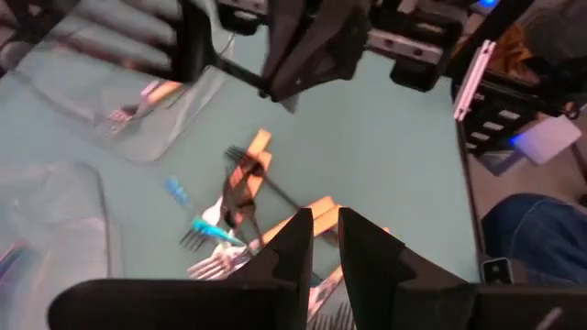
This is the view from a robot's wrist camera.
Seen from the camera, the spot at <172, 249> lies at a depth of 34.8 centimeters.
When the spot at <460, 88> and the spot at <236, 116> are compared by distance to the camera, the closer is the spot at <236, 116>.
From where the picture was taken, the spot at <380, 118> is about 53.5 centimeters away.
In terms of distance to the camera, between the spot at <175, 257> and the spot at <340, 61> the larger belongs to the spot at <175, 257>.
